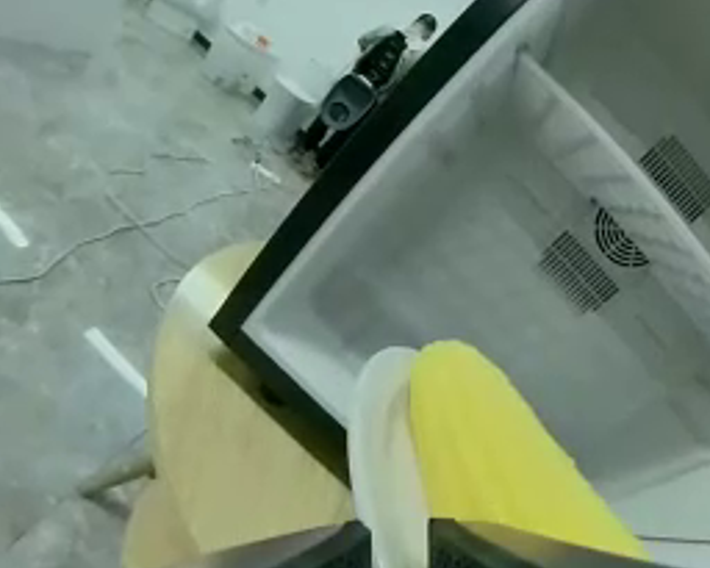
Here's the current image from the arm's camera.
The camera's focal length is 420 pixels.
### What depth would a depth sensor at the camera report for the spot at 101,508, in centimetres?
73.8

### distance from the spot at 101,508 to the spot at 165,447, in centimetres?
74.5

### how far the spot at 48,206 from the spot at 20,441
[centimetres]
83.0

### What is the depth value of the spot at 48,206, in centimetres?
122.8

### Roughly how much farther back than the spot at 165,447 is the spot at 253,306, in centimetres?
5.1

### the spot at 486,297 further than 20 cm from cam
yes

### Depth estimate for the spot at 417,148, please. [centimetres]
25.1

### Find the distance between the spot at 253,306 and the spot at 486,297. [centimetres]
26.6

